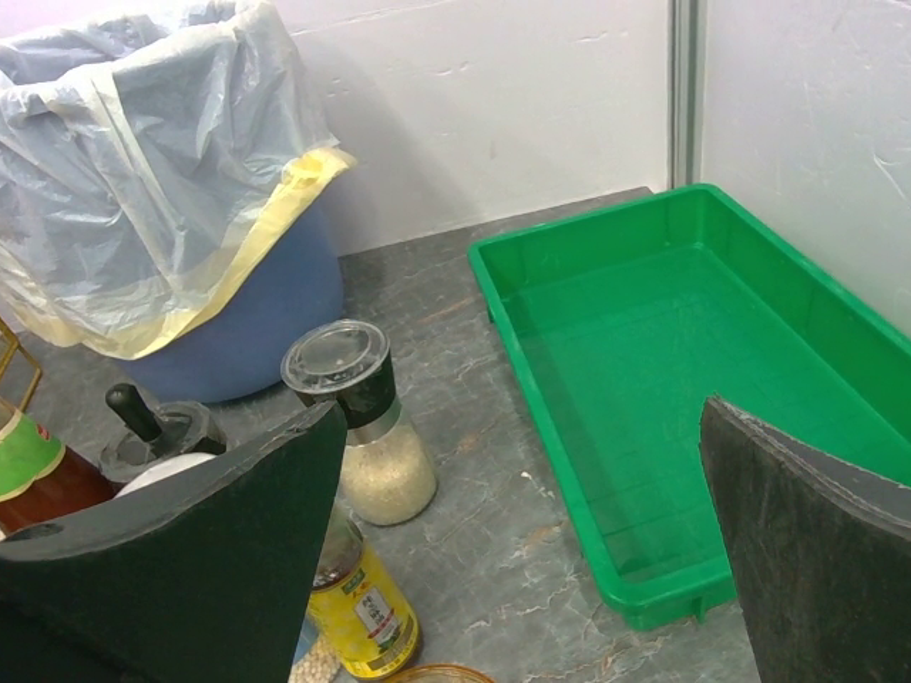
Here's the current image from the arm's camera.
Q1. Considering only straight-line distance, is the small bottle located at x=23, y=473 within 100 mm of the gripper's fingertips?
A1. No.

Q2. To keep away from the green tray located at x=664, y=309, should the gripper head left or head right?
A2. left

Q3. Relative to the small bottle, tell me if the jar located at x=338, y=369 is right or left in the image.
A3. right

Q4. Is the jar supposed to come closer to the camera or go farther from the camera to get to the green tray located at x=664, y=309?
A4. farther

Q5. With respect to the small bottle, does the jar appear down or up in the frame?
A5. up

